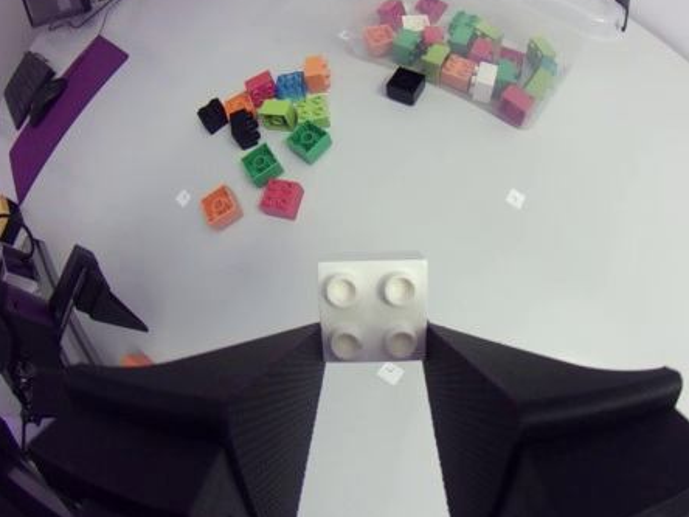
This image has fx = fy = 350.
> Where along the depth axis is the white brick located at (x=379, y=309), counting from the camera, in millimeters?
97 millimetres
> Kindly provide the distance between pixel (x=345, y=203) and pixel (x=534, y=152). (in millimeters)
199 millimetres
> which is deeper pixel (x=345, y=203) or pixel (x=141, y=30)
pixel (x=141, y=30)
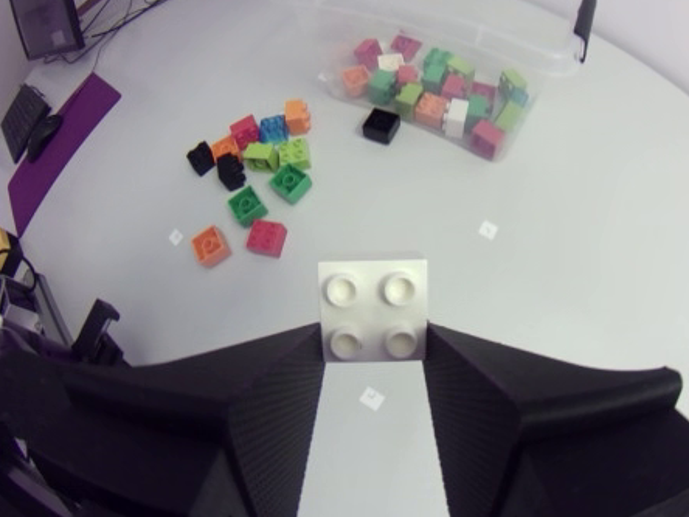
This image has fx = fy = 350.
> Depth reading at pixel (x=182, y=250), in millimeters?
379 millimetres
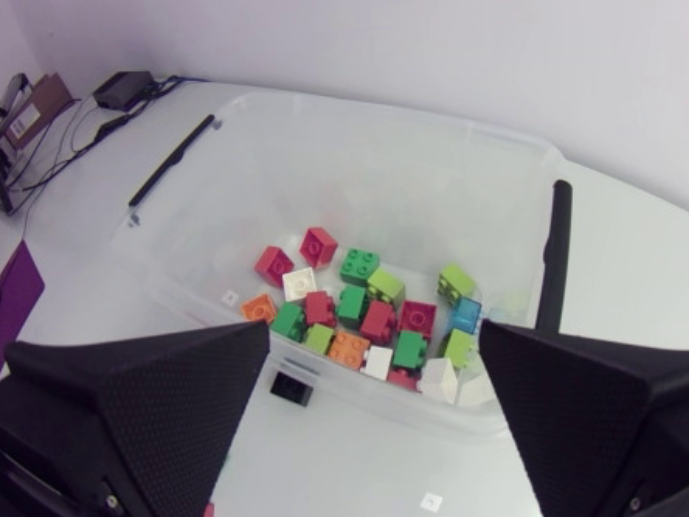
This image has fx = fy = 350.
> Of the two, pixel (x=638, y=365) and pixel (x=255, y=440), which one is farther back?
pixel (x=255, y=440)
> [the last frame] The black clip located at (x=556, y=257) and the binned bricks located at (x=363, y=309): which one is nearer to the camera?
the black clip
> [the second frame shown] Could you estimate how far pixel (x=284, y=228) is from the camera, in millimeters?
354 millimetres
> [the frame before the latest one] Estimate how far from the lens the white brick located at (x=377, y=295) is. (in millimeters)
97 millimetres
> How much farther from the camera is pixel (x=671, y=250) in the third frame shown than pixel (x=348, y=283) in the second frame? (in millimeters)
211 millimetres
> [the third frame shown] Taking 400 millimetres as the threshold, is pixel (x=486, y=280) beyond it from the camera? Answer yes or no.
no
